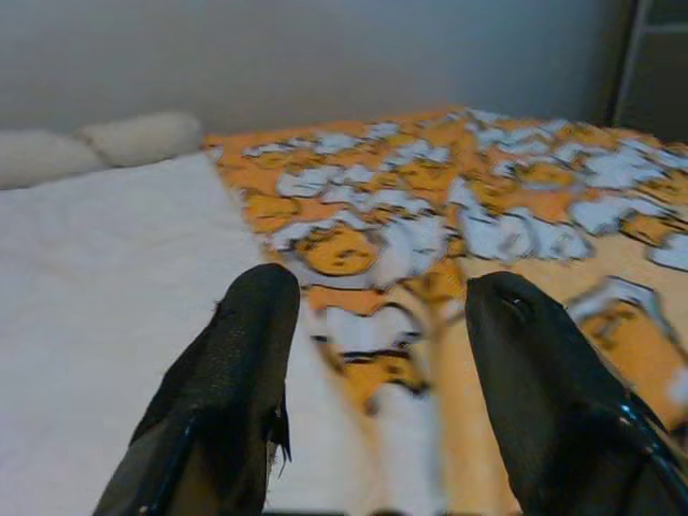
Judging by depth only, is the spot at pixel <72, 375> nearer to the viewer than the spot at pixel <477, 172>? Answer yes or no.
yes

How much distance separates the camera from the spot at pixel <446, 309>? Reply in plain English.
Maybe 43.5cm.

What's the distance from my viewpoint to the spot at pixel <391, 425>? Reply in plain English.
Roughly 32.2cm.

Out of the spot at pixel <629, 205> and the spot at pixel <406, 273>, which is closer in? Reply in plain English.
The spot at pixel <406, 273> is closer.

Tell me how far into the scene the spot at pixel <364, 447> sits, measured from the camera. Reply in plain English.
33.5cm or so.

